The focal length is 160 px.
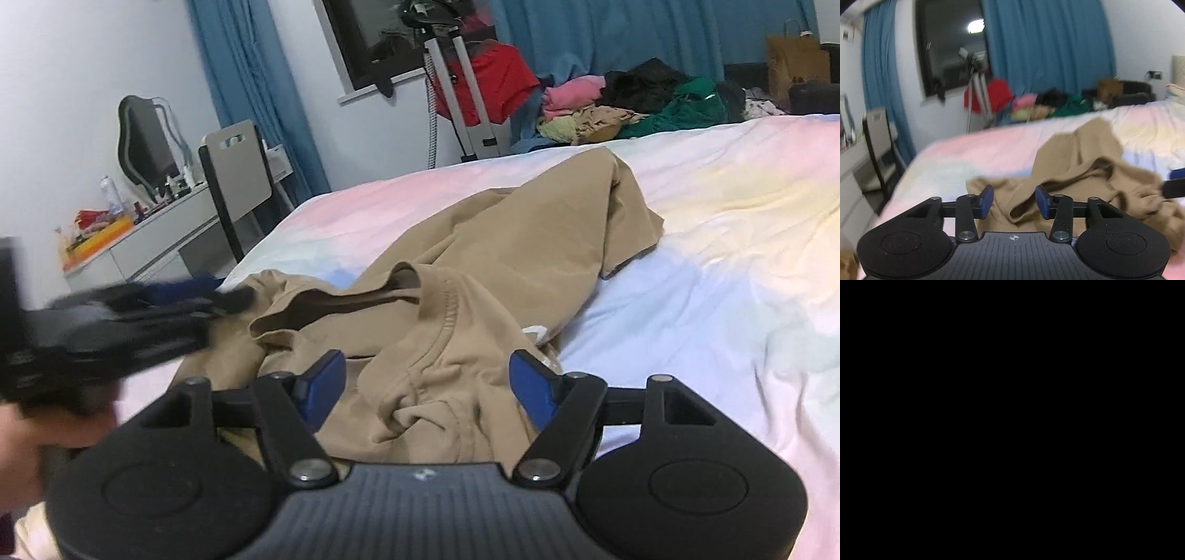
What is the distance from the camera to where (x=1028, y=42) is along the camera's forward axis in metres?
1.376

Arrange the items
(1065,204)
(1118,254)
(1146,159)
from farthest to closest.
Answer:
1. (1146,159)
2. (1065,204)
3. (1118,254)

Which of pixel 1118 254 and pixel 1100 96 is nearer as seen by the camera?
pixel 1118 254

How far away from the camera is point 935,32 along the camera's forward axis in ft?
4.304

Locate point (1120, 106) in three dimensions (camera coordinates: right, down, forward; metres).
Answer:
(0.875, -0.348, 1.066)

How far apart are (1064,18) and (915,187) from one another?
6.567 feet

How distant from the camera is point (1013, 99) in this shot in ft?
4.582

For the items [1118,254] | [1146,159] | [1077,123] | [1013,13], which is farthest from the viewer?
[1013,13]

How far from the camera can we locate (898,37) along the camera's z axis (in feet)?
3.692

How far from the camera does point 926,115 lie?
1538 millimetres

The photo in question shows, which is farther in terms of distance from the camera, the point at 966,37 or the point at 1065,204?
the point at 966,37

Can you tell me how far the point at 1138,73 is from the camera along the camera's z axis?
1.280 meters

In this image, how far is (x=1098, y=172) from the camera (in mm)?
201

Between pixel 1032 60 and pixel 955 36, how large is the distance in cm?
91.6

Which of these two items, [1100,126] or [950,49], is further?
[950,49]

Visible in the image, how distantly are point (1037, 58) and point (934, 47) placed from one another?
115.7 centimetres

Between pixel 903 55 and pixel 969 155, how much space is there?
169.9cm

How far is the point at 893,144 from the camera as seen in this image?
116.9 cm

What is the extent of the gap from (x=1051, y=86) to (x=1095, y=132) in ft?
4.783

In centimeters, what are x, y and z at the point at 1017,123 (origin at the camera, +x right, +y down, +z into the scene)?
(3.9, -21.4, 133.9)

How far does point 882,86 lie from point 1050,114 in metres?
1.755

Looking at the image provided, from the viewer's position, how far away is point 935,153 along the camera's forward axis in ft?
1.622

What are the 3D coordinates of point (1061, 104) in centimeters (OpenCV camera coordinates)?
(41.6, -37.9, 130.2)
